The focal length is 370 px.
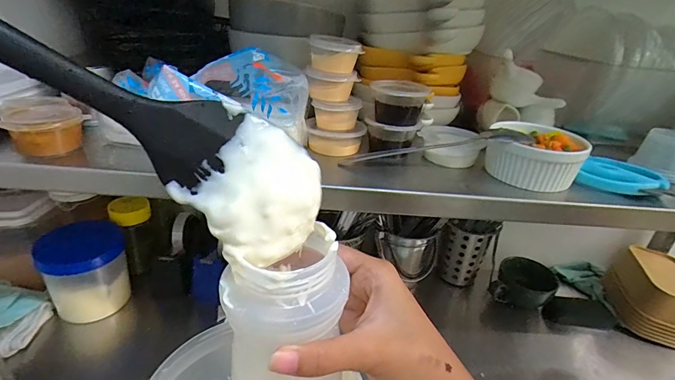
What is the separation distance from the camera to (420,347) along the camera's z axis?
0.203 m

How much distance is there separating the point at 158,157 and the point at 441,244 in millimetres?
625

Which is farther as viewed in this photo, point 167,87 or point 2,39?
point 167,87

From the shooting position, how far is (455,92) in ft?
1.676

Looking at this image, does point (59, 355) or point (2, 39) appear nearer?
point (2, 39)

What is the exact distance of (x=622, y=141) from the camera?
21.26 inches

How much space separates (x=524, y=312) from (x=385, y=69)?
1.684ft

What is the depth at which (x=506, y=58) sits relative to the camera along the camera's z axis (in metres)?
0.459

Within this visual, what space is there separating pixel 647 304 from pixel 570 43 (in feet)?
1.540

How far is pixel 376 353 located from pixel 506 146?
0.266 meters

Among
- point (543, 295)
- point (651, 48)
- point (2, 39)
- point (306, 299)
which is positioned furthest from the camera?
point (543, 295)

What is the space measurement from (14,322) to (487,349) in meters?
0.713

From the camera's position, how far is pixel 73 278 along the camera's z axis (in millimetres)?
574

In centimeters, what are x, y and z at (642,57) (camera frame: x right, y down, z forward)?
(38.3, -16.7, 46.5)

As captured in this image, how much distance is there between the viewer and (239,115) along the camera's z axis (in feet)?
0.575

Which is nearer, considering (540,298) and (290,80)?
(290,80)

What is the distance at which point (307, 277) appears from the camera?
0.571 ft

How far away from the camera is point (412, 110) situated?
1.320 feet

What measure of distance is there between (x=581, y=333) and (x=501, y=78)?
19.51 inches

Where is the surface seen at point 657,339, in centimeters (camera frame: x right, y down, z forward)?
(56.4, 26.3, 65.3)

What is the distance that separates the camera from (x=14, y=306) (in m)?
0.556

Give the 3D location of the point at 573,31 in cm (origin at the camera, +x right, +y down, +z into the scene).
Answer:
(34.9, -23.4, 54.7)

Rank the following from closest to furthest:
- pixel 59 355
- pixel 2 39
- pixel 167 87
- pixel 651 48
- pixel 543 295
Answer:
pixel 2 39 → pixel 167 87 → pixel 651 48 → pixel 59 355 → pixel 543 295
